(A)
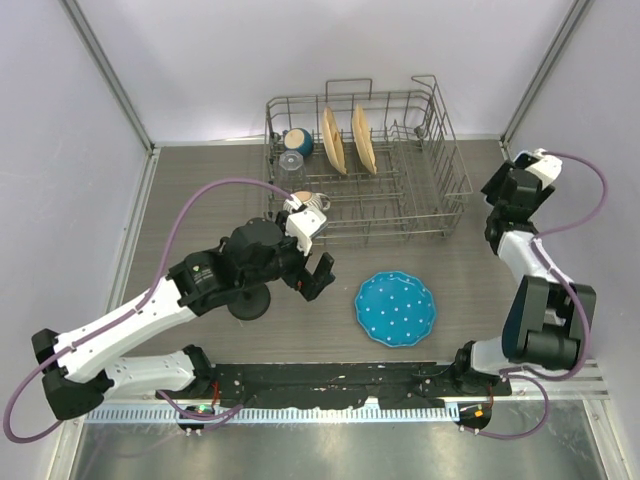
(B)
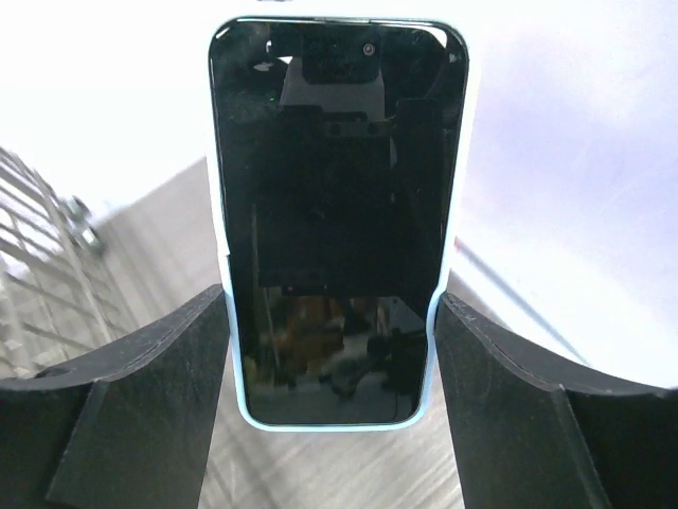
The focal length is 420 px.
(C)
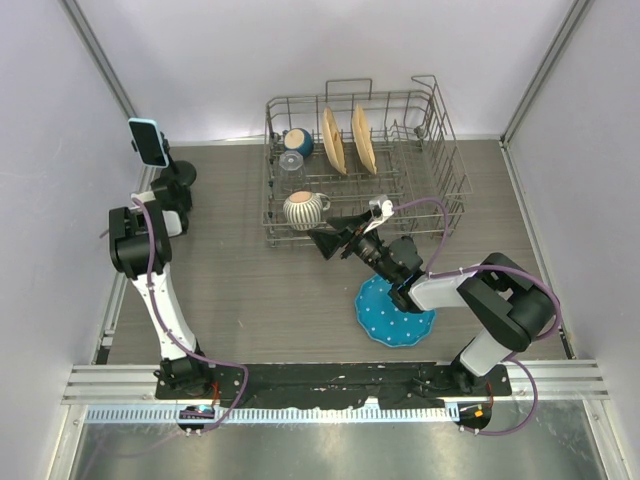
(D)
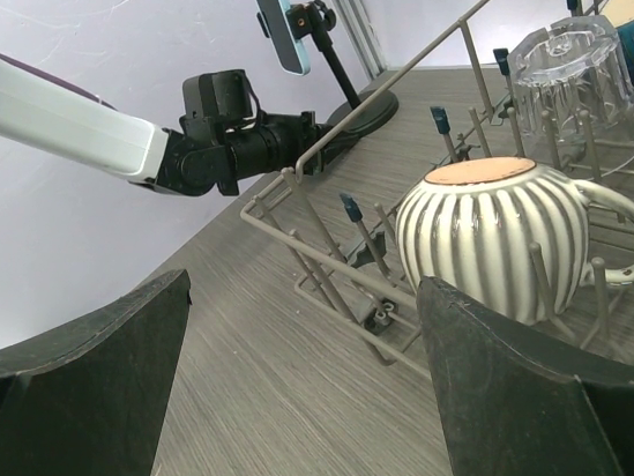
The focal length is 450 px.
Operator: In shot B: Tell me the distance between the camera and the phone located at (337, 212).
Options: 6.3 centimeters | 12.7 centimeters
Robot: 12.7 centimeters
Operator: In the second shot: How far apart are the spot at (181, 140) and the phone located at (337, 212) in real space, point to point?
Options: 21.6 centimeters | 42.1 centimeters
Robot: 42.1 centimeters
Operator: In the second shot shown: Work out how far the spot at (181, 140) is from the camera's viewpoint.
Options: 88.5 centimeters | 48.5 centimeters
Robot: 48.5 centimeters
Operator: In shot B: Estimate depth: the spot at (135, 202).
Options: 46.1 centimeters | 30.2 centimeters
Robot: 46.1 centimeters
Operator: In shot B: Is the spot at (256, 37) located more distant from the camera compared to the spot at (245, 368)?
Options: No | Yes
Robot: No
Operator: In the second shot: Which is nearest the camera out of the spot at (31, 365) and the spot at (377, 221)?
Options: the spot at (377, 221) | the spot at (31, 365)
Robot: the spot at (377, 221)
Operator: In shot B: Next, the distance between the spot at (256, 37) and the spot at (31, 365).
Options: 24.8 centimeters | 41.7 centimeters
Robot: 41.7 centimeters
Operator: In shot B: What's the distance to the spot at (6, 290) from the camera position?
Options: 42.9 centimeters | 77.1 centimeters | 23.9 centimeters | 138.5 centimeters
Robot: 42.9 centimeters
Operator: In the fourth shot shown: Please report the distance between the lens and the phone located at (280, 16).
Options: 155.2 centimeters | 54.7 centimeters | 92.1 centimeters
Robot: 54.7 centimeters
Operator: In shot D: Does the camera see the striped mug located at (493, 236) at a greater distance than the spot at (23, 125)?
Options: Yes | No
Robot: No
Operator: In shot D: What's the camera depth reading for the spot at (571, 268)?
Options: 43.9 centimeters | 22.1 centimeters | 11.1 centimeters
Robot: 22.1 centimeters
